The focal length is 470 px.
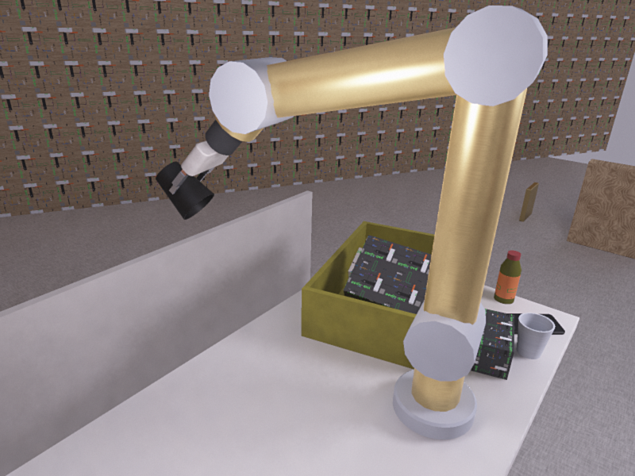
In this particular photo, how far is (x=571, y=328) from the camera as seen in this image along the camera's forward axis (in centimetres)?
106.7

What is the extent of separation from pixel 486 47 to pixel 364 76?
0.530 feet

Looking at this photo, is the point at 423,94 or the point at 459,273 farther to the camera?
the point at 459,273

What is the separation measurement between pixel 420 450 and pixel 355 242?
57.3cm

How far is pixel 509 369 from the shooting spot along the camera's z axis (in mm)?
896

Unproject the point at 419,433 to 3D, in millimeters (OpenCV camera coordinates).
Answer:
(170, 325, 778)

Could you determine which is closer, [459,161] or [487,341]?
[459,161]

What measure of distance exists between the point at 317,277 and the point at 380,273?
0.462 feet

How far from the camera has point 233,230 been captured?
127.8 centimetres

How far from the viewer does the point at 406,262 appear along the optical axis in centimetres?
103.2

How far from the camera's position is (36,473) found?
2.291 ft

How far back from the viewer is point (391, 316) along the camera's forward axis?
902 millimetres

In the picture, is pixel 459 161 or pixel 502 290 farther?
pixel 502 290

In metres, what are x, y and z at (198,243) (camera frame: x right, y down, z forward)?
(-0.302, 0.015, 1.191)

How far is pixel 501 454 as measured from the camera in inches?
29.53

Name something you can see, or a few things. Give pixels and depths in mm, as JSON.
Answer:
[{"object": "box", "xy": [496, 345], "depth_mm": 895}, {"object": "cup", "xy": [531, 338], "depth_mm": 941}, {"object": "bottle", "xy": [508, 278], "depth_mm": 1125}]

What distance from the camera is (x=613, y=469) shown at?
148.7cm

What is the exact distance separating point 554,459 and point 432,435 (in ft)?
3.351
